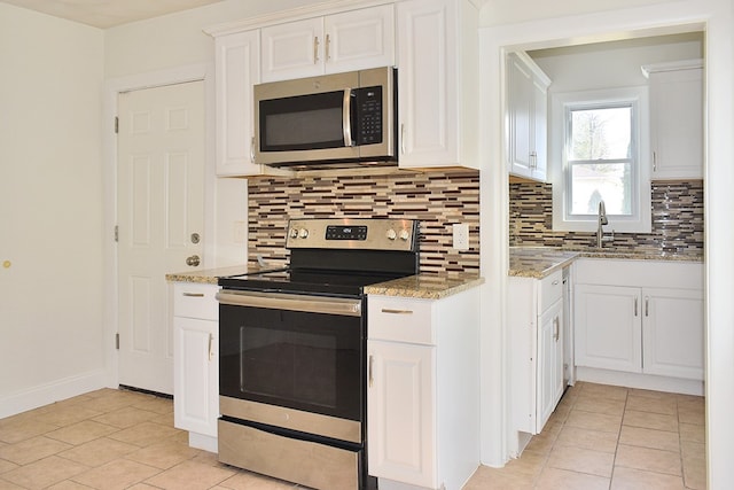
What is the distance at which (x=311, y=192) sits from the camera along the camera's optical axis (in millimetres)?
3250

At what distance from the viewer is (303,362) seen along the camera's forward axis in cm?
253

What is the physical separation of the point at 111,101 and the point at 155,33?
1.81ft

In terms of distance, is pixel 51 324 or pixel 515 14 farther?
pixel 51 324

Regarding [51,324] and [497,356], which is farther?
[51,324]

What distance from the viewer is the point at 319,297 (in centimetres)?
247

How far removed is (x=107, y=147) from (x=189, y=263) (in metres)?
1.04

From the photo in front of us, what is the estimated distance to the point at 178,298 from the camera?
2.92m

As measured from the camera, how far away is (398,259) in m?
2.92

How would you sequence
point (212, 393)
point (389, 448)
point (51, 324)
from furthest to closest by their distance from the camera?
point (51, 324), point (212, 393), point (389, 448)

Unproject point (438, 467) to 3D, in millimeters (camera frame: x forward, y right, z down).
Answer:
(2285, 273, 846)

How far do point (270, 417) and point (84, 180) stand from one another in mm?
2212

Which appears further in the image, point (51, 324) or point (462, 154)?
point (51, 324)

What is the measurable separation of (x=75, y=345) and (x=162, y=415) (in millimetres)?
851

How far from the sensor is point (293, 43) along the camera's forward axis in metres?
2.87

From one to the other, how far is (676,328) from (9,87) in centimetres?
424

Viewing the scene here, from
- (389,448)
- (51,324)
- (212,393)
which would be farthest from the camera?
(51,324)

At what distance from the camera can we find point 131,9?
354cm

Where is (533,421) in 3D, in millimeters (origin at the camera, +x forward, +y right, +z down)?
(2826, 785, 831)

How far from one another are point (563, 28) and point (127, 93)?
2.72 metres

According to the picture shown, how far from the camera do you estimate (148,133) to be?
380 centimetres

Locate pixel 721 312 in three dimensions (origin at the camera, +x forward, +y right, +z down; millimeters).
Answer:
(2314, 1368, 261)

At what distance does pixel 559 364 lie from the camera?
11.1 ft
